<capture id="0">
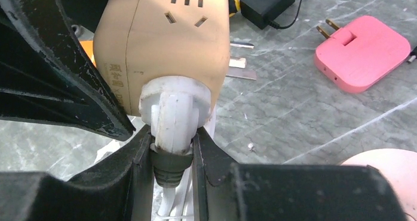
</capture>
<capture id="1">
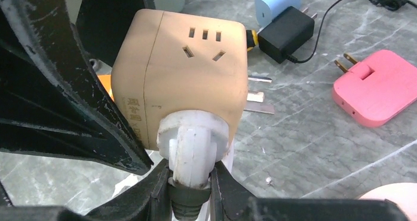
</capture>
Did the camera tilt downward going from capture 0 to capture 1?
No

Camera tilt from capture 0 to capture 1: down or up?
Up

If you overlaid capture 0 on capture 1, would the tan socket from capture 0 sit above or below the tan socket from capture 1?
Above

